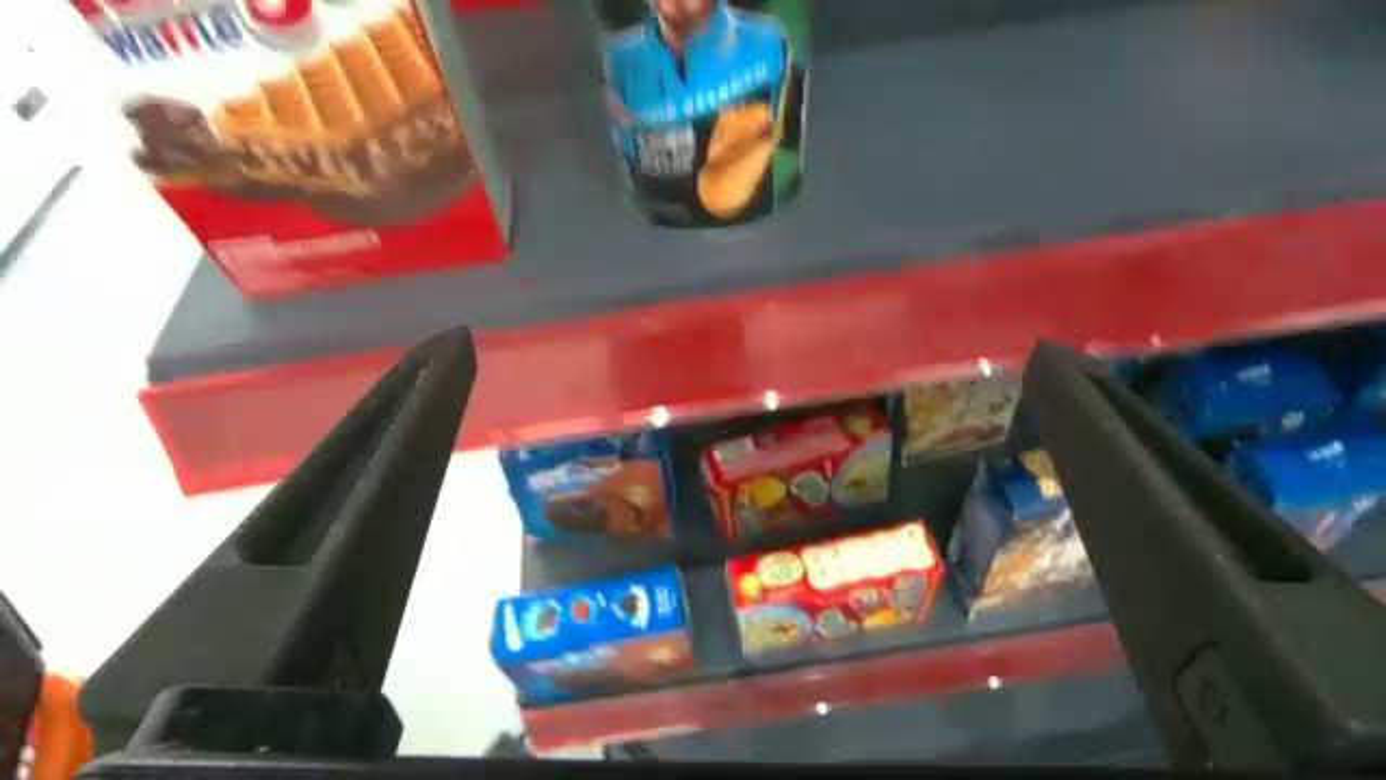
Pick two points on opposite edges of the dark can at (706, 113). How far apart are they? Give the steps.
Actual span ≈ 5.9 cm
Edge pixels: (611, 113), (802, 113)
Span in pixels = 802 - 611 = 191 px
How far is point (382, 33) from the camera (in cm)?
18.5
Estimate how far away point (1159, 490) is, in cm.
8.9
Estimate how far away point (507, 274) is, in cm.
24.1
